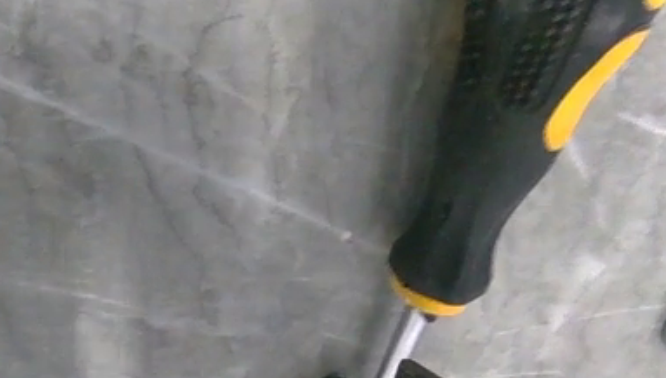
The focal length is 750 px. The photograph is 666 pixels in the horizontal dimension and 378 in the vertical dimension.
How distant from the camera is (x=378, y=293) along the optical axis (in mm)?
173

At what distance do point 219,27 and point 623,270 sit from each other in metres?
0.118

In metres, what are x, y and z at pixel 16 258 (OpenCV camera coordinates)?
(-0.062, 0.013, 0.140)

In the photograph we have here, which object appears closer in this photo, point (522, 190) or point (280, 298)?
point (522, 190)

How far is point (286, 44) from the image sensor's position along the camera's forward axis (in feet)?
0.447

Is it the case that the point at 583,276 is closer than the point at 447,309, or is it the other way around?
the point at 447,309

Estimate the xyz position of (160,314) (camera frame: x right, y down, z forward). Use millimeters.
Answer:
(-37, 27, 157)

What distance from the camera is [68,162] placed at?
13.4 centimetres

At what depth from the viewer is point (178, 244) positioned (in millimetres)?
150

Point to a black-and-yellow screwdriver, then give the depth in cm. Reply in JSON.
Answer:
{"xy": [541, 47], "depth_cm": 12.2}

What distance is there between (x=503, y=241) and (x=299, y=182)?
5.2 cm

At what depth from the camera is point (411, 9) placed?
141 mm

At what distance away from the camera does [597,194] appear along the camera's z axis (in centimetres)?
17.7

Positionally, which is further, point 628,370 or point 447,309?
point 628,370

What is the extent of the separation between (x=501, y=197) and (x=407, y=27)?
0.114ft

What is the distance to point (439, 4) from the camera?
0.142 metres

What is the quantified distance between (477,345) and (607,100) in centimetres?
6.5

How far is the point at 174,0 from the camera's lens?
126 mm
